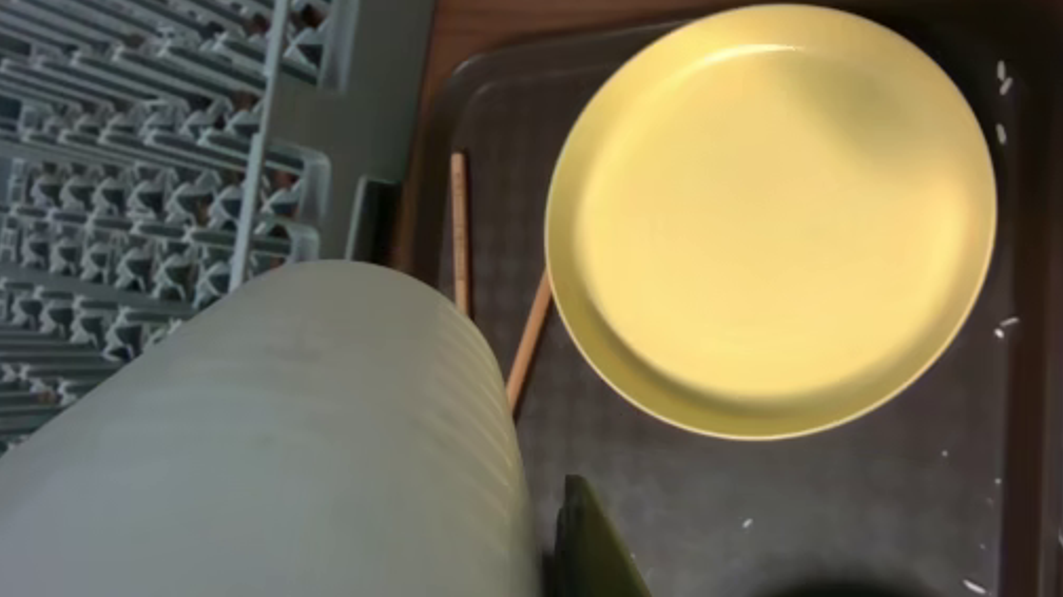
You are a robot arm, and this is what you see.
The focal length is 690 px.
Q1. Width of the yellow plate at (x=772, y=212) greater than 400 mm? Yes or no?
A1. no

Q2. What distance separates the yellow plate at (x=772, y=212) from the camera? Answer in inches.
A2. 11.7 in

